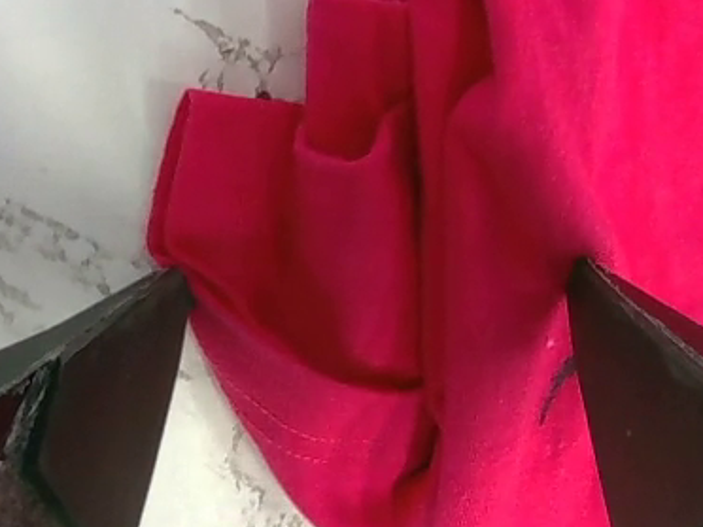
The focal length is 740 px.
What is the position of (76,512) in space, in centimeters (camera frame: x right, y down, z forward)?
(-3.6, 3.3, 10.2)

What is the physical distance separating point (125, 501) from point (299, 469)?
1.99 inches

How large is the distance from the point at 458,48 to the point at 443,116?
13mm

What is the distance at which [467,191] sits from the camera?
0.448 feet

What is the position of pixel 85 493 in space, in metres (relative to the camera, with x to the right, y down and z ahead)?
(-0.036, 0.031, 0.105)

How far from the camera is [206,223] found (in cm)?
14.8

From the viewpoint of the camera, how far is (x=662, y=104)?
0.506ft

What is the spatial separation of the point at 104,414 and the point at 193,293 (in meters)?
0.045

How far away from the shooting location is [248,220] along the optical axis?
15.0 cm

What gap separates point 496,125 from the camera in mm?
130

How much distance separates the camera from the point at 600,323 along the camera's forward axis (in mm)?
127

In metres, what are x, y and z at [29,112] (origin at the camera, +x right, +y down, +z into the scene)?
(-0.058, -0.027, 0.132)

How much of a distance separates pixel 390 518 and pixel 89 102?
0.353ft

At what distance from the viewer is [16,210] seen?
0.450ft

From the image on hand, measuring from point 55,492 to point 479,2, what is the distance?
0.334ft

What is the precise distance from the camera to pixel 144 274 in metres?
0.152

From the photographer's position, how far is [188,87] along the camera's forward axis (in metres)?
0.143

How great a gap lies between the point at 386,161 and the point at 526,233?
30 mm
